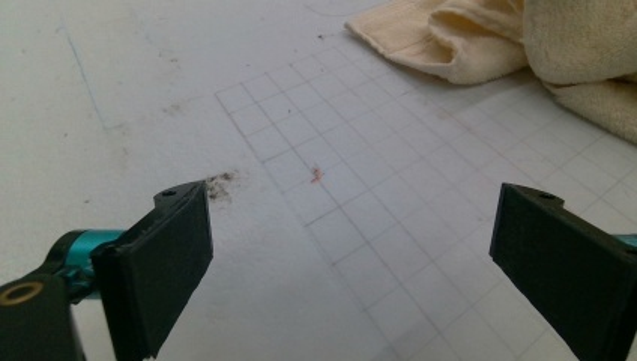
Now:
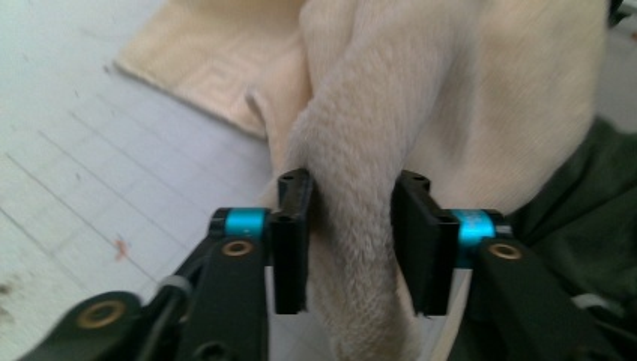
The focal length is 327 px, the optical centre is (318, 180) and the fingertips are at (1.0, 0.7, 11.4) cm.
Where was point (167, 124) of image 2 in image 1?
[366, 88]
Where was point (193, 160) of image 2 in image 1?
[385, 121]
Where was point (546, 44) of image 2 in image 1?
out of view
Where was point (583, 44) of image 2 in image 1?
out of view
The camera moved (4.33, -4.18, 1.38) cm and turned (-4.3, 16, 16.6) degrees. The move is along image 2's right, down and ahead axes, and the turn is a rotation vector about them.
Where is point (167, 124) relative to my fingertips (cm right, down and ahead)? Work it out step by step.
Same point in image 1: (366, 88)
Lens distortion: small
With the camera's turn undone = (366, 88) rotated by (4.3, -16, -16.6) degrees = (242, 63)
Shift in x = 242 − 167 = 75 px
Pixels from centre = 242 − 318 = -76 px
Depth = (focal length × move right − pixels from centre × move ahead) ÷ shift = (327 × 4.33 − (-76) × 1.38) ÷ 75 = (1415.91 − (-104.88)) ÷ 75 = 1520.79 ÷ 75 = 20.3 cm
Right of the camera = (x − centre x) × depth ÷ focal length = (167 − 318) × 20.3 ÷ 327 = -9.4 cm
Down from the camera = (y − centre y) × depth ÷ focal length = (124 − 180) × 20.3 ÷ 327 = -3.5 cm
Offset = (right, down, depth) − fingertips = (-9.4, -3.5, 20.3) − (1.0, 0.7, 11.4) = (-10.4, -4.2, 8.9) cm
Between the fingers? no
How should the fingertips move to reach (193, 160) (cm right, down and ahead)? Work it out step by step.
Same point in image 1: (385, 121)
Lens distortion: small
With the camera's turn undone = (385, 121) rotated by (4.3, -16, -16.6) degrees = (271, 93)
Shift in x = 271 − 193 = 78 px
Pixels from centre = 271 − 318 = -47 px
Depth = (focal length × move right − pixels from centre × move ahead) ÷ shift = (327 × 4.33 − (-47) × 1.38) ÷ 78 = (1415.91 − (-64.86)) ÷ 78 = 1480.77 ÷ 78 = 19.0 cm
Right of the camera = (x − centre x) × depth ÷ focal length = (193 − 318) × 19.0 ÷ 327 = -7.3 cm
Down from the camera = (y − centre y) × depth ÷ focal length = (160 − 180) × 19.0 ÷ 327 = -1.2 cm
Offset = (right, down, depth) − fingertips = (-7.3, -1.2, 19.0) − (1.0, 0.7, 11.4) = (-8.3, -1.9, 7.6) cm
Between the fingers? no
